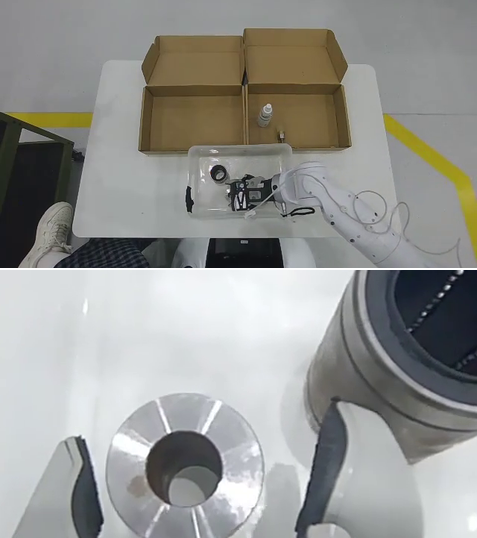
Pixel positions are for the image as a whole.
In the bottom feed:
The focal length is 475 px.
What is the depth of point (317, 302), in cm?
17.4
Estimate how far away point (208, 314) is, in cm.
17.5
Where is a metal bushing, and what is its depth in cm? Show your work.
Pixel: (233, 478)
Endpoints: (106, 472), (264, 472)
Span in the image = 264 - 106 = 158 px
Actual span ≈ 3.8 cm
Depth = focal length × actual span / span in the image = 475 × 3.8 / 158 = 11.4 cm
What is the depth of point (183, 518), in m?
0.110
